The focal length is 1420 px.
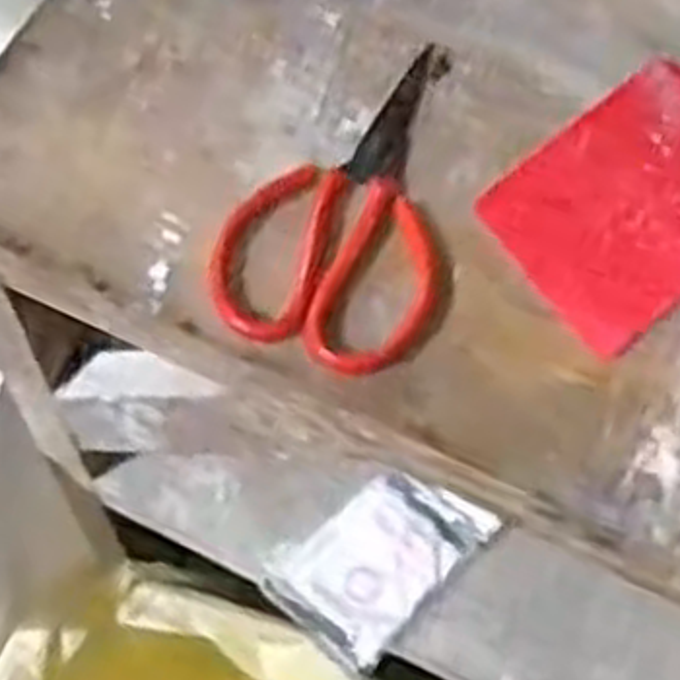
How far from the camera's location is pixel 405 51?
2.308ft

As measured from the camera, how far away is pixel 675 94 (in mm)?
688

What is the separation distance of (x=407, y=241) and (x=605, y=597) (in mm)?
390

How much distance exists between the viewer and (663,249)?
649 mm

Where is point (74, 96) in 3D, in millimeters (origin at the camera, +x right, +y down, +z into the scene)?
(-131, -120, 687)

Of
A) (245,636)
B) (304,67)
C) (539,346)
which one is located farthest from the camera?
(245,636)

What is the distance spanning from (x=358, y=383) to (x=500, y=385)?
6.1cm

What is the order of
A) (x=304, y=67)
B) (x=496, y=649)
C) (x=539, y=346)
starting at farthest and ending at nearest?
(x=496, y=649) > (x=304, y=67) > (x=539, y=346)

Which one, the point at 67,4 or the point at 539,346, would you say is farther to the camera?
the point at 67,4

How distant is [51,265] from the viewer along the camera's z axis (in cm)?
65.5

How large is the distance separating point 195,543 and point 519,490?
38.2 centimetres

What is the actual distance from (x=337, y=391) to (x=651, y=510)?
0.141 m

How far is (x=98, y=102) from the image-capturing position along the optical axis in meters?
0.687

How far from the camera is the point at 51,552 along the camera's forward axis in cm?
103.2

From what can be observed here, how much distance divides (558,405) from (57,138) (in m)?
0.268

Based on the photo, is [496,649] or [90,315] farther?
[496,649]

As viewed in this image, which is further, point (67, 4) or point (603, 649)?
point (603, 649)

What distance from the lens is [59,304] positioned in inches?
26.10

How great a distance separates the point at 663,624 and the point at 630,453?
368 mm

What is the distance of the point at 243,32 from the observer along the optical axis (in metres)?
0.707

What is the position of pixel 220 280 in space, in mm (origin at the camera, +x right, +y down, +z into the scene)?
(-54, -27, 638)

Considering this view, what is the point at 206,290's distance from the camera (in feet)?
2.095

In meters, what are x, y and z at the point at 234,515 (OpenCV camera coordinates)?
(-0.070, 0.116, 0.945)
